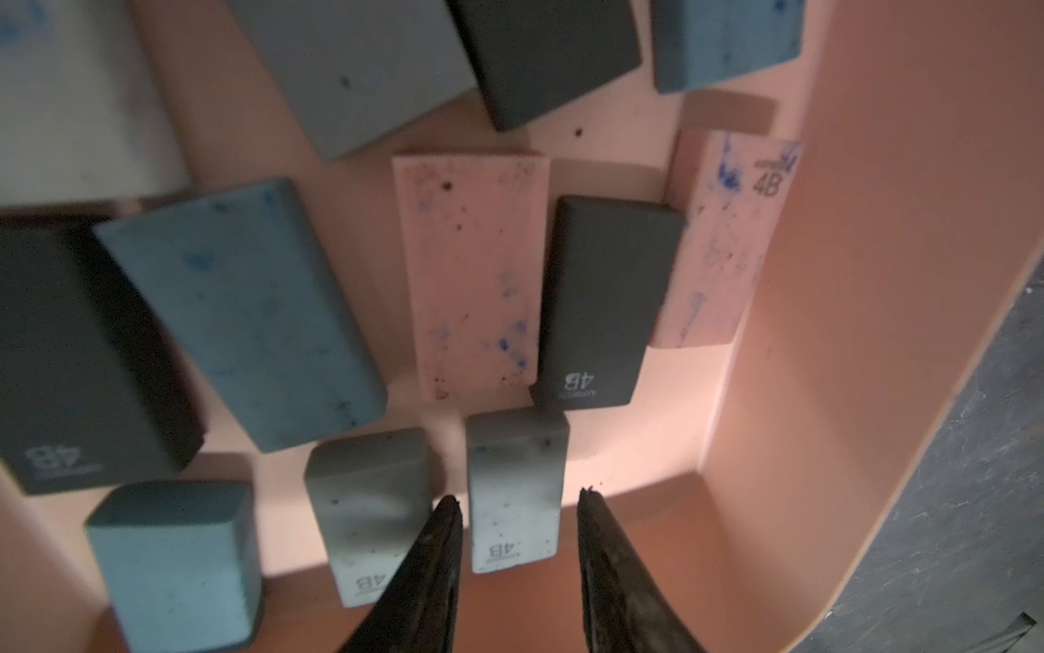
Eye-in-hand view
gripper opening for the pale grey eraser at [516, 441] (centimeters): 2.4
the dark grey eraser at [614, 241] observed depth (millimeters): 69
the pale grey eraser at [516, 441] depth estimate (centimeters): 8.4
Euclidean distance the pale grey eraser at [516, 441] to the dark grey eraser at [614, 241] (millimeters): 47
